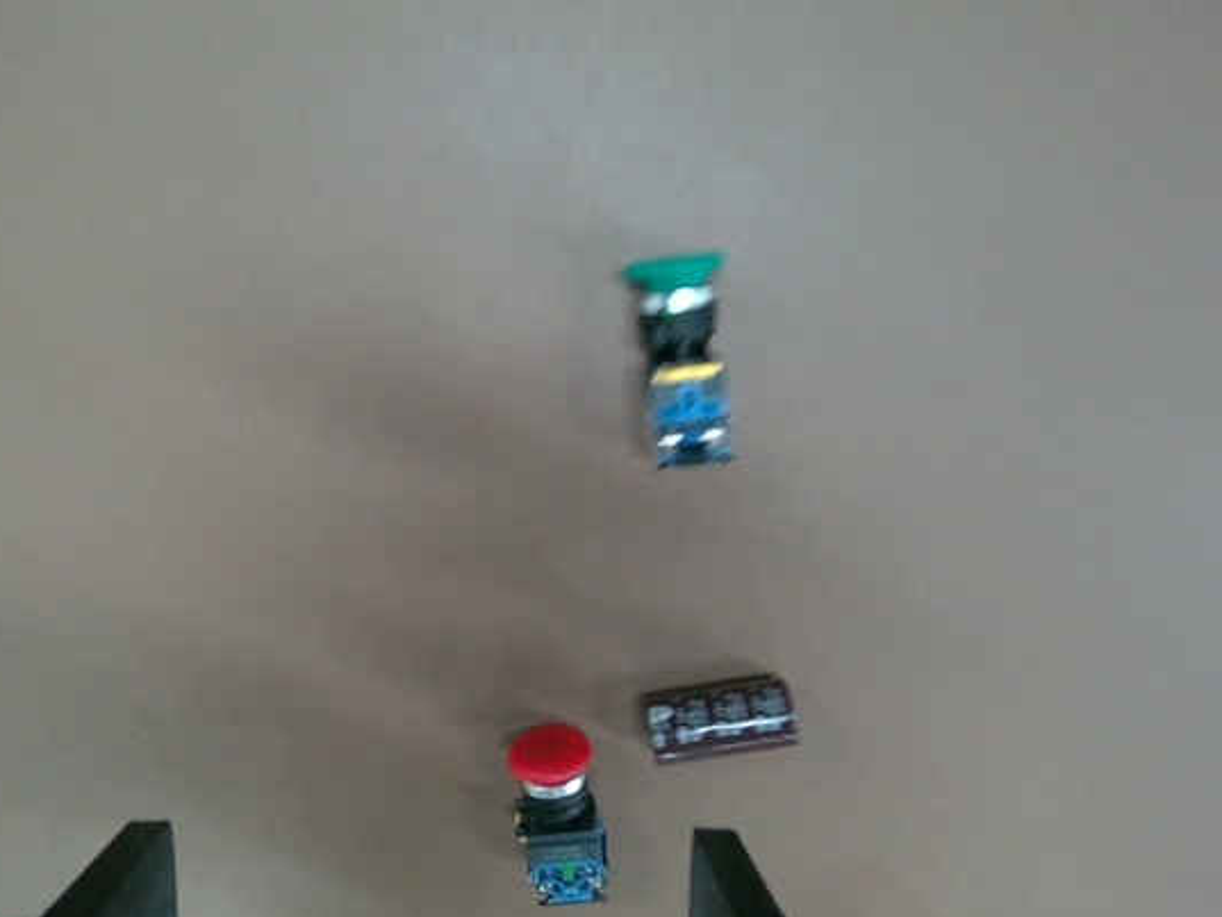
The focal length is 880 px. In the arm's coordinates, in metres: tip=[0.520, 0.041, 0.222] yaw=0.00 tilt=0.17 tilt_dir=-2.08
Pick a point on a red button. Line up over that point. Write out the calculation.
Red button: pixel (554, 811)
Going straight down, the gripper lands at: (513, 527)
Offset right in the picture ≈ 0.019 m
Offset up in the picture ≈ -0.123 m
Picture right, in the arm's axes = (cos(yaw), sin(yaw)) = (cos(0.00), sin(0.00)) = (1.000, 0.000)
Picture up, in the arm's axes = (-sin(yaw), cos(yaw)) = (0.000, 1.000)
Move = offset right × picture right + offset up × picture up = 0.019 × (1.000, 0.000) + (-0.123) × (0.000, 1.000) = (0.019, -0.123) m
New position = tip + move = (0.520, 0.041) + (0.019, -0.123) = (0.539, -0.082) m
Distance to move = √(0.019² + (-0.123)²) = 0.124 m
Lined up already (within 0.02 m)? 0.124 ≥ 0.02, so no
